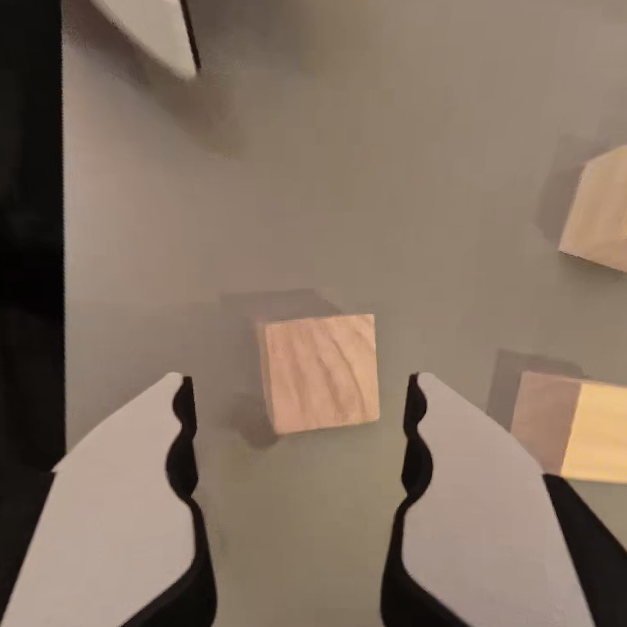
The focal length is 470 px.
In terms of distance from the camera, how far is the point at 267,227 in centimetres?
20.2

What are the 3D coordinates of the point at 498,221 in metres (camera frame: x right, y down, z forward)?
(0.081, -0.036, 0.221)

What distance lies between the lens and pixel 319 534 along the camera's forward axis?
0.666 ft

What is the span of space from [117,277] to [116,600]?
0.491 ft

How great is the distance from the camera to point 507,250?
22.1cm

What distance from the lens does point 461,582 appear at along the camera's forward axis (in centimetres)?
6.3

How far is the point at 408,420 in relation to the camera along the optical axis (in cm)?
12.2

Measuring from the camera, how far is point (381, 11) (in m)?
0.212

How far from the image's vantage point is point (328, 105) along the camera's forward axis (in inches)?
8.18

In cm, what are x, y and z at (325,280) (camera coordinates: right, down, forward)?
(0.5, -1.0, 20.6)

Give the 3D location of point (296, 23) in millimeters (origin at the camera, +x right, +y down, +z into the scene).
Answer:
(-7, -104, 206)

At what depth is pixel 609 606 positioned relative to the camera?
2.36 inches

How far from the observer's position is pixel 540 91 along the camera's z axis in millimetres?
225
